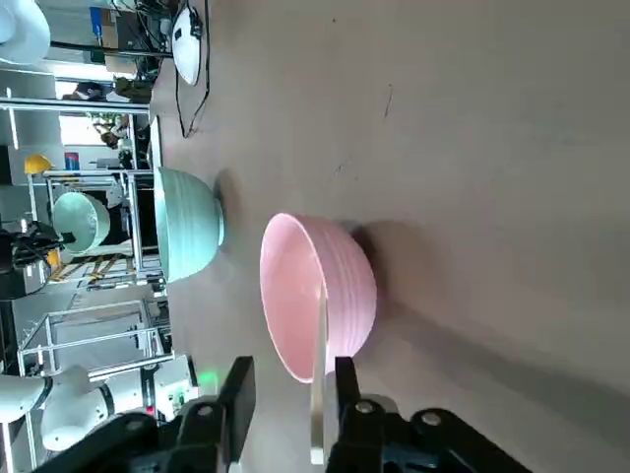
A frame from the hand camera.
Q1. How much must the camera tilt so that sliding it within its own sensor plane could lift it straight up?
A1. 27°.

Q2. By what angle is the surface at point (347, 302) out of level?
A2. 72°.

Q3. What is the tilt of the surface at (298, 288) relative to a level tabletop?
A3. 64°.

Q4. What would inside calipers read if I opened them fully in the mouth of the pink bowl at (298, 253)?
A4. 11cm.

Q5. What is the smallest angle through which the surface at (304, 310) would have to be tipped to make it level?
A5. 63°.

